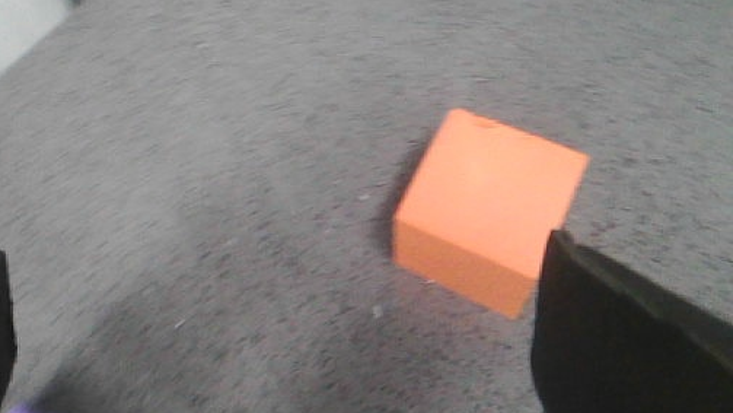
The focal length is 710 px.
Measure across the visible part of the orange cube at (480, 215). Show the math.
True span ≈ 7.9 cm
Opposite edges: (448, 286), (519, 131)
Apparent span = √((519 - 448)² + (286 - 131)²) = 170 px
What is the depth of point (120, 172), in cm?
40.0
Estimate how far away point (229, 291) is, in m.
0.356
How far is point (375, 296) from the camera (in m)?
0.344
